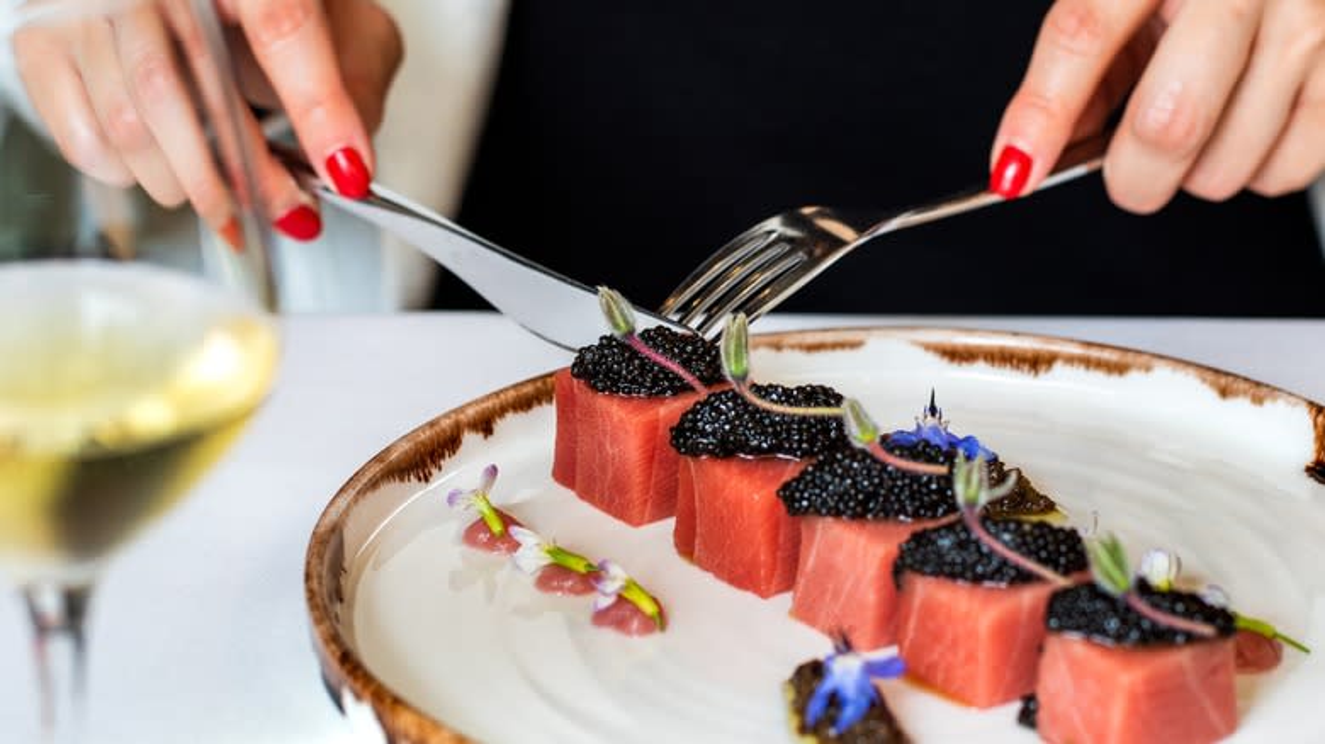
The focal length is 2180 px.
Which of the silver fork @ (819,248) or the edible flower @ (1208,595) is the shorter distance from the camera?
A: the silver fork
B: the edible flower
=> B
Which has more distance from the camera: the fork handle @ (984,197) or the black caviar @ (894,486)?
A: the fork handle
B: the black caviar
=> A
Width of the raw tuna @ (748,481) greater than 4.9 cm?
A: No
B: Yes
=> A
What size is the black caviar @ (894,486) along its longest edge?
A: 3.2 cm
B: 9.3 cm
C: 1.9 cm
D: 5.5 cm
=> D
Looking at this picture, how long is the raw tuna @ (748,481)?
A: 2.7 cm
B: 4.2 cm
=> B
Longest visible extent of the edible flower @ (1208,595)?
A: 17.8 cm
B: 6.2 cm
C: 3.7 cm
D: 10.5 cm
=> C
